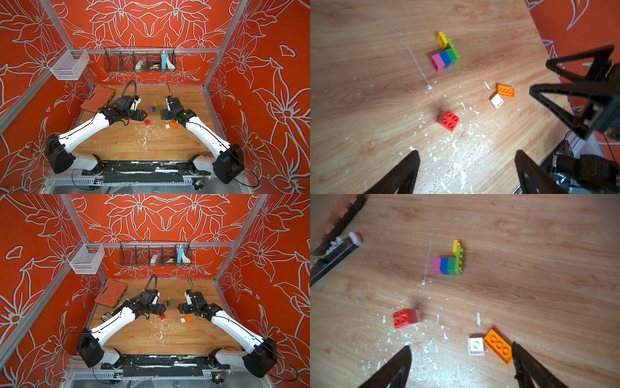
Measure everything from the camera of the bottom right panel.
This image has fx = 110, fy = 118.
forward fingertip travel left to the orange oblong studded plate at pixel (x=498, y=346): 9.7 cm
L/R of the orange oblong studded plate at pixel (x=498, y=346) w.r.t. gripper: right
